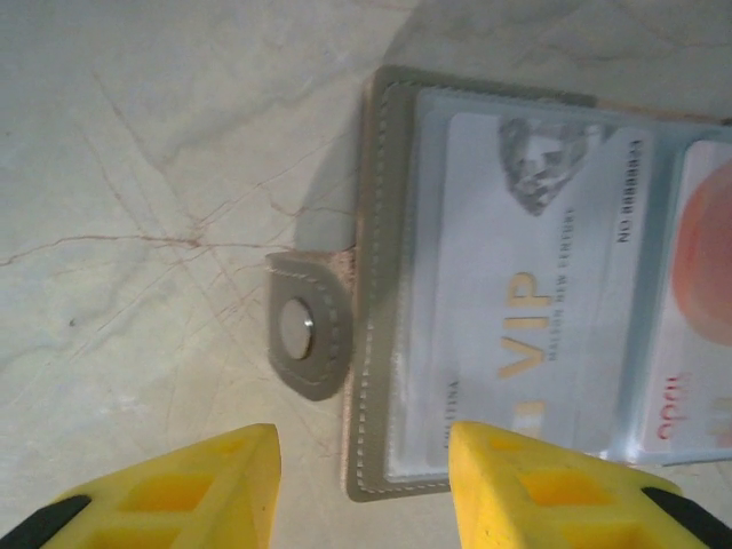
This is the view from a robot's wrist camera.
**Is the whitish-grey card near 538,309 nearer than 30 centimetres to the camera or not? Return a boolean.**
True

**What's the camera depth reading for the point at 573,340 in cm? Roughly is fine.**
12 centimetres.

**What is the depth value of the point at 78,398 in cm? Roughly is fine.**
10 centimetres.

**how far the whitish-grey card near 538,309 from the point at 78,398
[cm] Roughly is fine.**
11 centimetres.

**Is the point at 175,477 less than 5 centimetres away from where the picture was taken? Return a boolean.**
False

**Please determine how far apart the point at 573,340 and the point at 363,248 are. [cm] Roughly is fine.**
6 centimetres.

